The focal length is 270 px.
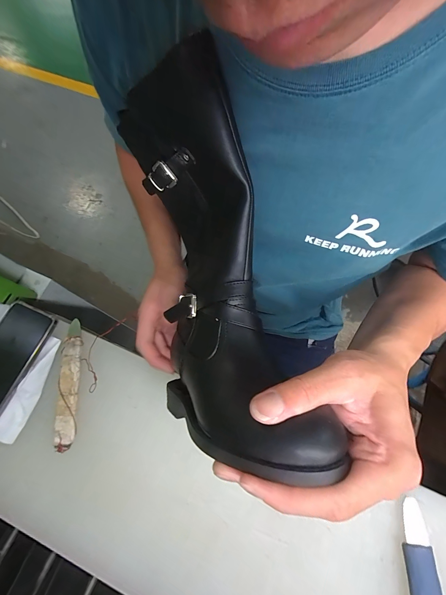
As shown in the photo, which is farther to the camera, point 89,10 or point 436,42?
point 89,10

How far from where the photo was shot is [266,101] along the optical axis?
0.181 metres

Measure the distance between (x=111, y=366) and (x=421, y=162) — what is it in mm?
394

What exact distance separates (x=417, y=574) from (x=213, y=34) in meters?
0.528

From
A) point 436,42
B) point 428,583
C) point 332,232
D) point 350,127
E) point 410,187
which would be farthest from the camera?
point 428,583

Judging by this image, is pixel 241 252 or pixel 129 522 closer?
pixel 241 252

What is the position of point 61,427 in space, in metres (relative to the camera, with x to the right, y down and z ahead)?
(-0.209, 0.168, 0.344)

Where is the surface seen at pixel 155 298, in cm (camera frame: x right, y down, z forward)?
(-8.6, 0.2, 34.0)

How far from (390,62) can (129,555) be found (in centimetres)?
52.0

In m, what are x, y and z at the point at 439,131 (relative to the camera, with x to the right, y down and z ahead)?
(0.137, -0.105, 0.169)

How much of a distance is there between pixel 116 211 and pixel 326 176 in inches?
57.25

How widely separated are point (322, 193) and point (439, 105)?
0.271 ft

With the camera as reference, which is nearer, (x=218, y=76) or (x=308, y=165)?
(x=218, y=76)

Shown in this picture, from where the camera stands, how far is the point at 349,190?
21.3 centimetres

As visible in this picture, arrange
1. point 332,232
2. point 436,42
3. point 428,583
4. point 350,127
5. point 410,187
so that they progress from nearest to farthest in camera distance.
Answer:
point 436,42 < point 350,127 < point 410,187 < point 332,232 < point 428,583

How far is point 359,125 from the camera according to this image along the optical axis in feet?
0.576

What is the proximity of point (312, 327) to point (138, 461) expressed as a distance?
364mm

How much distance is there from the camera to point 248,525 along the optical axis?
31.5 cm

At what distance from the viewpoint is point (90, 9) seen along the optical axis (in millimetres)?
213

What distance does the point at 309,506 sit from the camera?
14.3 cm

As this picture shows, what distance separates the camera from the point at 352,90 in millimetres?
162

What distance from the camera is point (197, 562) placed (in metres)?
0.317

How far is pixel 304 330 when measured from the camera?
50.8cm
